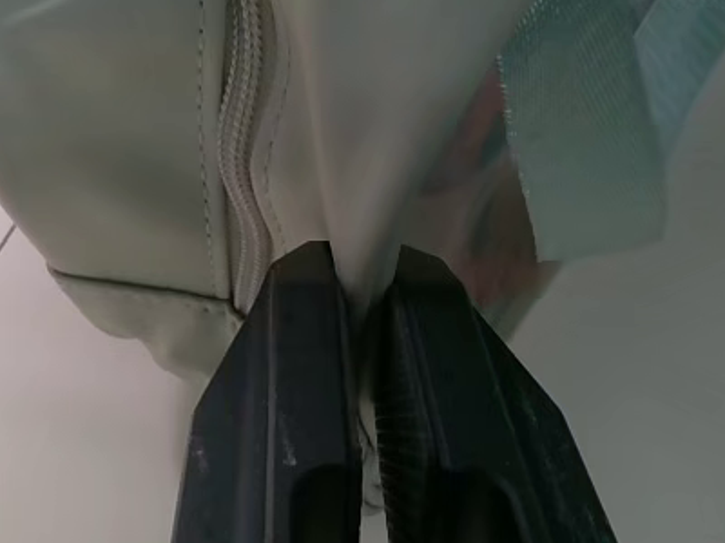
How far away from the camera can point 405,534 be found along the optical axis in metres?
0.071

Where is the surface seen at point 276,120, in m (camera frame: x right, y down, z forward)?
(-0.012, -0.021, 0.099)

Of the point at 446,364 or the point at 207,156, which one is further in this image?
the point at 207,156

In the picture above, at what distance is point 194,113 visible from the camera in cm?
10.4

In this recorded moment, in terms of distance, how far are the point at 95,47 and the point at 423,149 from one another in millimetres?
56

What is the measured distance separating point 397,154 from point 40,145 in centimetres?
6.7

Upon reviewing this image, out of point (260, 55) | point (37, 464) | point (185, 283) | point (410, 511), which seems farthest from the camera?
point (37, 464)

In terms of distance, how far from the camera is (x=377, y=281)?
0.083 m

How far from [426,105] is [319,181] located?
0.072 ft

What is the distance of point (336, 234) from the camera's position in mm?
87

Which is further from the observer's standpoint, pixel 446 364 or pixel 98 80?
pixel 98 80

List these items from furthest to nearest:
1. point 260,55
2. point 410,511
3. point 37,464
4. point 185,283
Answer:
point 37,464 → point 185,283 → point 260,55 → point 410,511

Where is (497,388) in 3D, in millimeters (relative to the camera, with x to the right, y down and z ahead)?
(12, 11, 70)

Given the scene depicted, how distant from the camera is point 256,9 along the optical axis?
92 millimetres

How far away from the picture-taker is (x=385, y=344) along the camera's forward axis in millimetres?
78

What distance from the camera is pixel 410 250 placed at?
8.5cm

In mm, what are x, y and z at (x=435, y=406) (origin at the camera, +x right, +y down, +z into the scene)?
(6, 12, 68)

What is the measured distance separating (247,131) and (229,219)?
0.068ft

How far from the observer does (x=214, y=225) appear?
11.9cm

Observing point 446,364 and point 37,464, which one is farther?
point 37,464

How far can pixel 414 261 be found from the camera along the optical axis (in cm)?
8.3

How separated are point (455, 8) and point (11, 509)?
0.196 meters
